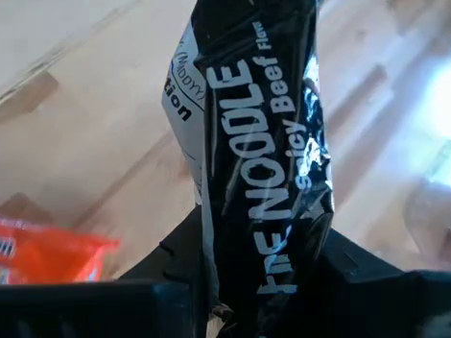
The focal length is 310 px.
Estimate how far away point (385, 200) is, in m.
0.369
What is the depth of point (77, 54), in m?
0.197
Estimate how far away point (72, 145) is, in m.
0.204
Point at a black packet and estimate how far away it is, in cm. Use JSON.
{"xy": [262, 266], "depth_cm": 6.4}
